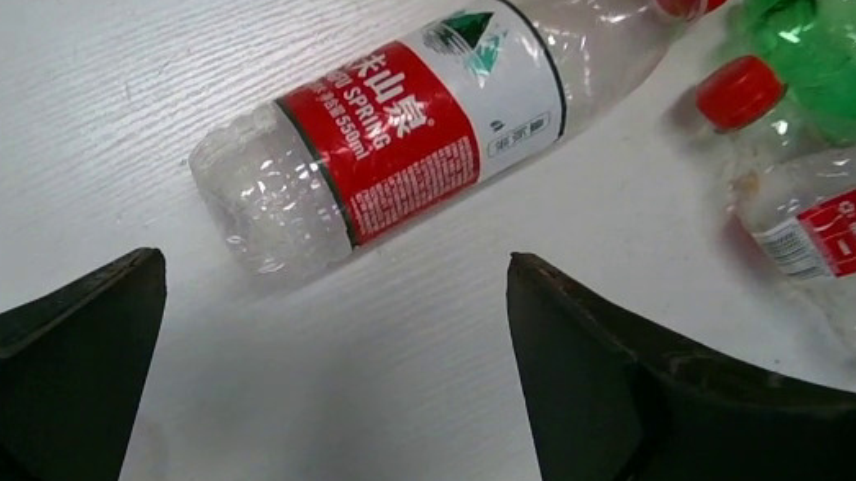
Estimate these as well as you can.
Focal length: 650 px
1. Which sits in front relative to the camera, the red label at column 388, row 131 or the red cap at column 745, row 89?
That would be the red label.
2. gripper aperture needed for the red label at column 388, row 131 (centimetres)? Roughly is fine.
Somewhere near 5 centimeters.
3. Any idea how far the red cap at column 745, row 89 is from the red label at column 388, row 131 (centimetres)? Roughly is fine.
15 centimeters or so.
